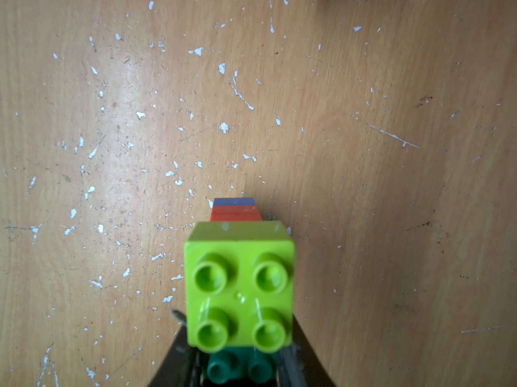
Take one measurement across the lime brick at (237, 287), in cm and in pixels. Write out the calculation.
True size: about 3.1 cm
Opposite edges: (186, 287), (293, 287)
Size in the image = 293 - 186 = 107 px
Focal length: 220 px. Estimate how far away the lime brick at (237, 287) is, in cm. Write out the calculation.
Distance = focal length * true size / size in the image = 220 * 3.1 / 107 = 6.4 cm
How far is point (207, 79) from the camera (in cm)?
20.2
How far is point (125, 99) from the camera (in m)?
0.20
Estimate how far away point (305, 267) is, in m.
0.23
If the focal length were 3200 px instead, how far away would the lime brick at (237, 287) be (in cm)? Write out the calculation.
Distance = focal length * true size / size in the image = 3200 * 3.1 / 107 = 92.7 cm
